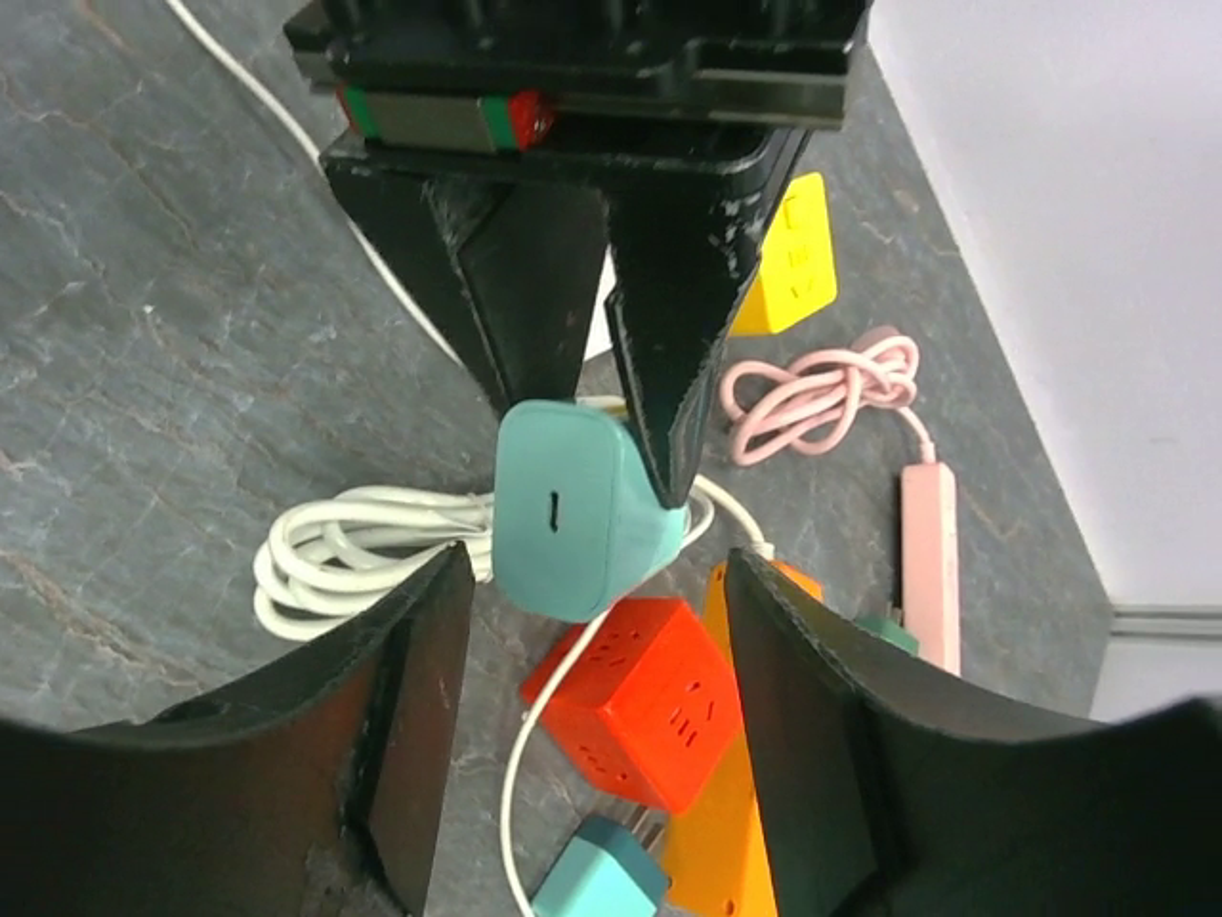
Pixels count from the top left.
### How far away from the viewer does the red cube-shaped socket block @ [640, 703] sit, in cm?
27.6 centimetres.

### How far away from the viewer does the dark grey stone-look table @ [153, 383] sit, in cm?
24.2 centimetres.

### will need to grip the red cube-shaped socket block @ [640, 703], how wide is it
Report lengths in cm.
7.0 centimetres.

